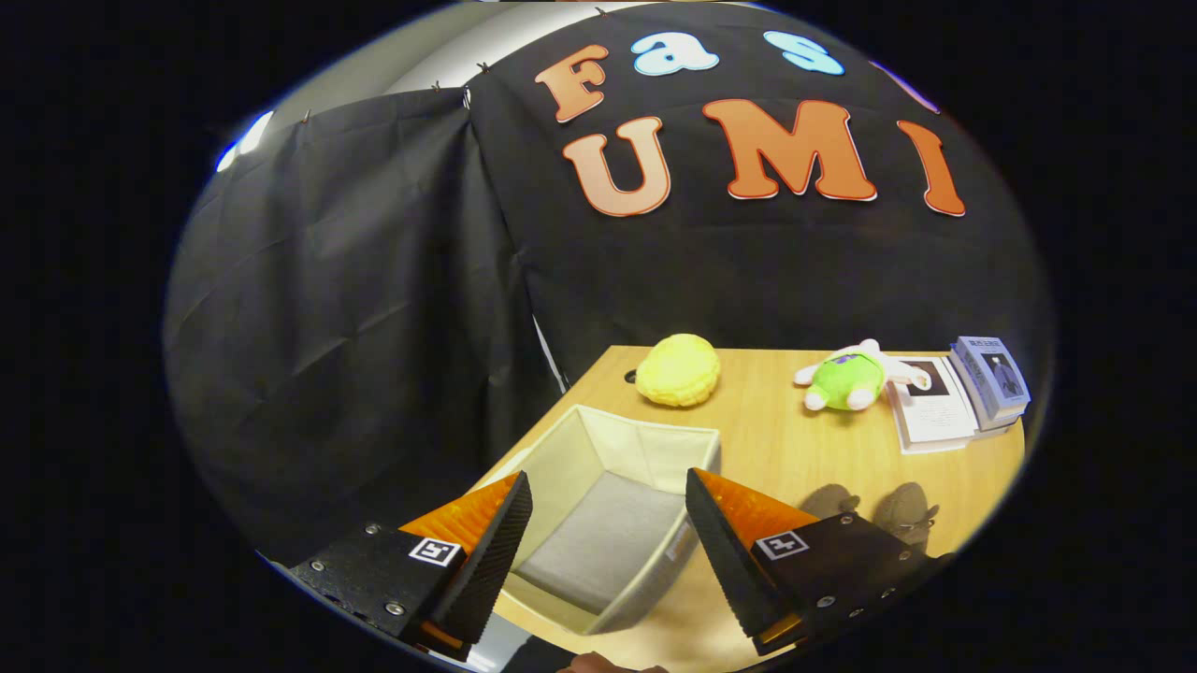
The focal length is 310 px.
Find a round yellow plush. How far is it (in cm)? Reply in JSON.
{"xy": [679, 367], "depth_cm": 52.3}
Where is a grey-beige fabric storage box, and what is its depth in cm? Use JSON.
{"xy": [609, 543], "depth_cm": 32.1}
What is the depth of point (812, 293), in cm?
59.6
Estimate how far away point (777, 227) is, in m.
0.56
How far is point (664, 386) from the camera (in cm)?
52.0
